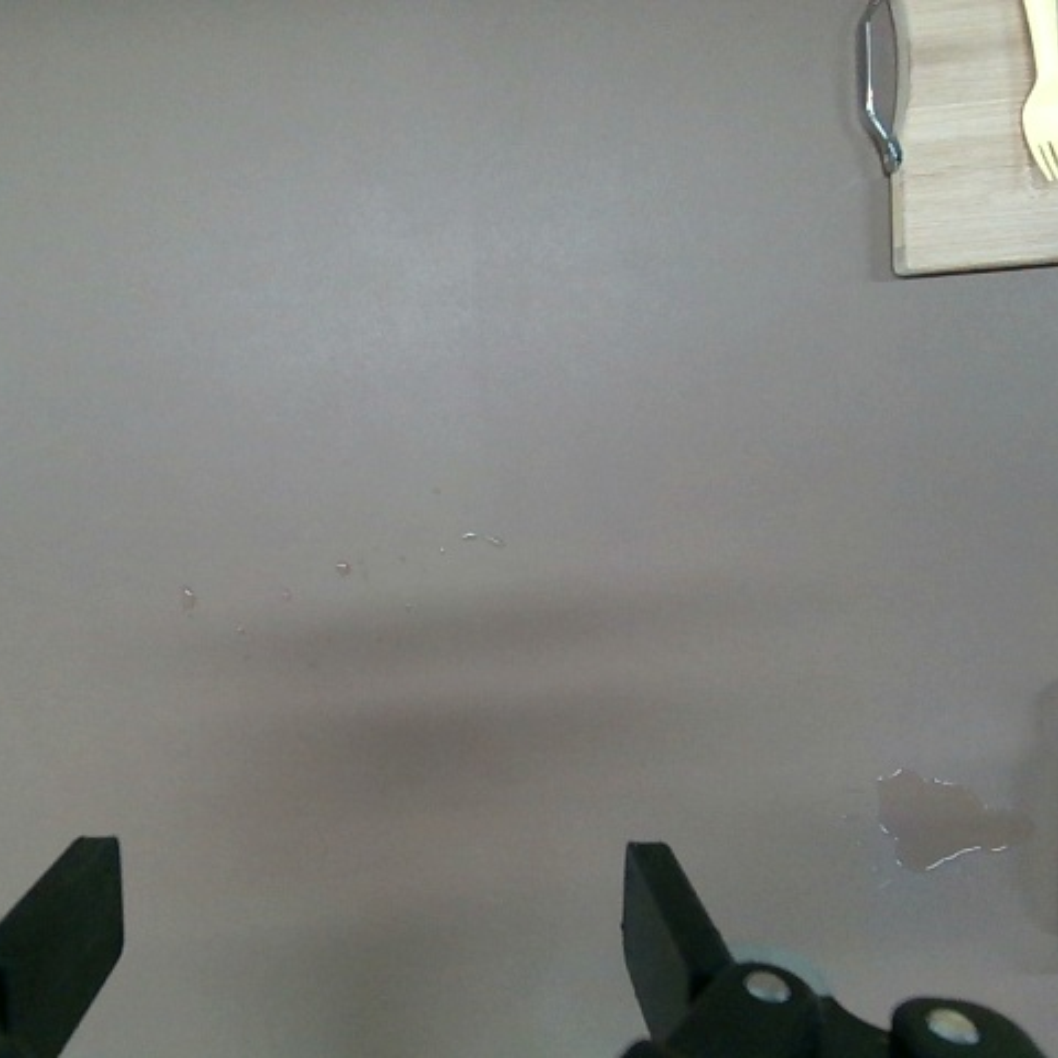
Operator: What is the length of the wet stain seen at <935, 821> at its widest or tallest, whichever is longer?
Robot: 86 millimeters.
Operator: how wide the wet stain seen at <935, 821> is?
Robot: Probably around 57 millimeters.
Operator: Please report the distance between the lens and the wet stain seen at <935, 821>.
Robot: Somewhere near 558 millimeters.
